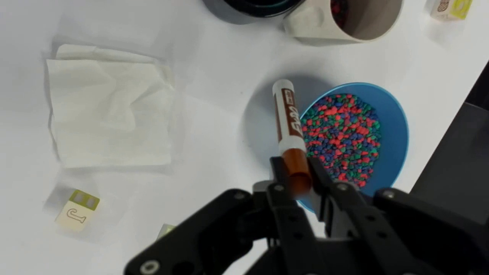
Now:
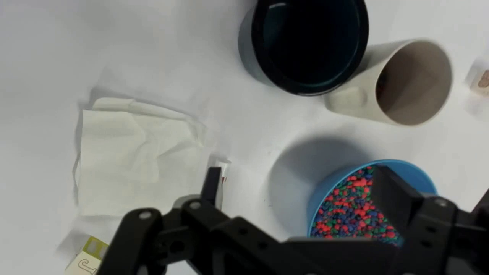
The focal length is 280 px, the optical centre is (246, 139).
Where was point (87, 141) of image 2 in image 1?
[57, 92]
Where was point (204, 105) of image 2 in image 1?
[170, 48]
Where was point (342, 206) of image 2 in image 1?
[317, 137]
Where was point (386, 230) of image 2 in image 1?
[361, 155]
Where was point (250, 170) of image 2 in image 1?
[224, 111]
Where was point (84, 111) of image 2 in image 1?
[48, 61]
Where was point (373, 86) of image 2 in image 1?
[328, 4]
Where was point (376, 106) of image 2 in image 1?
[333, 24]
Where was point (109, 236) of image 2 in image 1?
[95, 188]
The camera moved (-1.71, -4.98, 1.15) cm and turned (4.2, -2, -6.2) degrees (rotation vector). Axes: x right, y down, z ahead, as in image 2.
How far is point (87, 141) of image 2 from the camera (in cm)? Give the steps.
In image 1: (57, 92)
Lens distortion: small
With the camera's turn undone = (57, 92) rotated by (-4.2, 2, 6.2) degrees = (78, 95)
Disparity in y = 95 − 141 = -46 px
Pixels from centre = 95 − 139 = -44 px
Depth = (focal length × move down − pixels from centre × move ahead) / disparity = (280 × (-4.98) − (-44) × 1.15) / (-46) = (-1394.4 − (-50.6)) / (-46) = -1343.8 / (-46) = 29.2 cm
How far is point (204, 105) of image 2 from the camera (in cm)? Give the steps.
In image 1: (170, 48)
Lens distortion: small
With the camera's turn undone = (170, 48) rotated by (-4.2, 2, 6.2) degrees = (191, 64)
Disparity in y = 64 − 105 = -41 px
Pixels from centre = 64 − 139 = -75 px
Depth = (focal length × move down − pixels from centre × move ahead) / disparity = (280 × (-4.98) − (-75) × 1.15) / (-41) = (-1394.4 − (-86.25)) / (-41) = -1308.15 / (-41) = 31.9 cm
